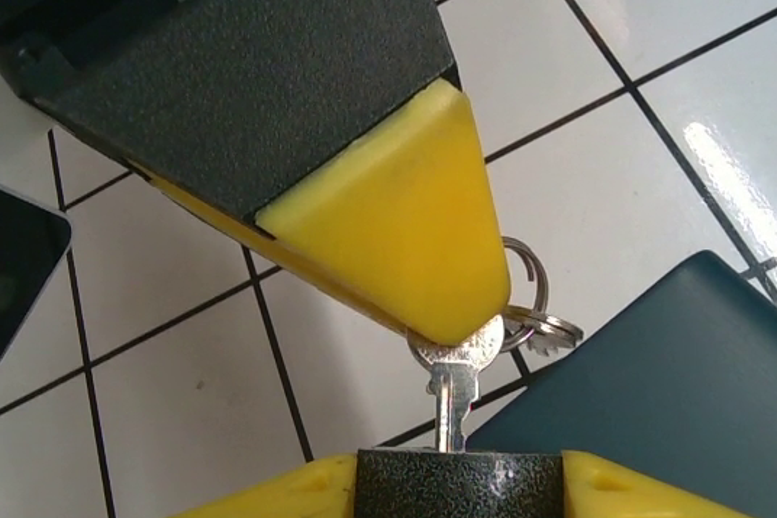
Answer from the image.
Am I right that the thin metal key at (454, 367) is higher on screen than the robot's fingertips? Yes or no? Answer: Yes
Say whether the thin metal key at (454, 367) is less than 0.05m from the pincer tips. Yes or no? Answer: Yes
